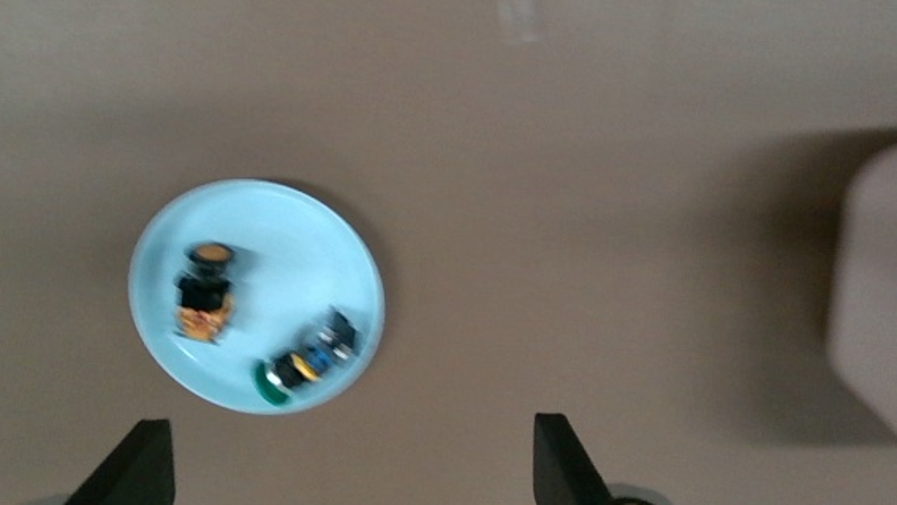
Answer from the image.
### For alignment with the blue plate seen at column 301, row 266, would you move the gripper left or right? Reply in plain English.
Left, as far as I can tell.

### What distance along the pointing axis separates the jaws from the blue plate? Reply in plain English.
About 29.5 centimetres, forward only.

